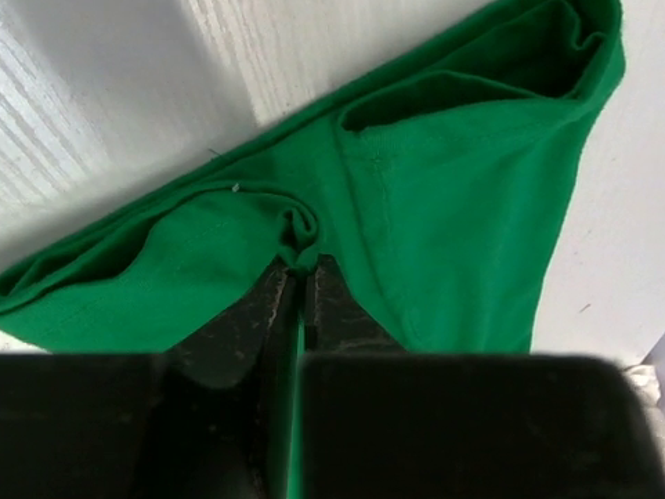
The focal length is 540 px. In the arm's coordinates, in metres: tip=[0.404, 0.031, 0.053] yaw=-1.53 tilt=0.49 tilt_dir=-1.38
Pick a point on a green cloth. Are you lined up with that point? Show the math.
Green cloth: at (426, 174)
Spot straight below the gripper: (268, 203)
Offset right in the picture ≈ 0.056 m
Offset up in the picture ≈ -0.008 m (measured in the arm's xy plane; from this camera angle, the point appears above the landing spot)
Picture right, in the arm's axes = (cos(yaw), sin(yaw)) = (cos(-1.53), sin(-1.53)) = (0.041, -0.999)
Picture up, in the arm's axes = (-sin(yaw), cos(yaw)) = (0.999, 0.041)
Move = offset right × picture right + offset up × picture up = 0.056 × (0.041, -0.999) + (-0.008) × (0.999, 0.041) = (-0.006, -0.056) m
Goal = tip + move = (0.404, 0.031) + (-0.006, -0.056) = (0.398, -0.025) m
Length of the move = √((-0.006)² + (-0.056)²) = 0.056 m
Lined up (within 0.02 m)? 0.056 ≥ 0.02, so no
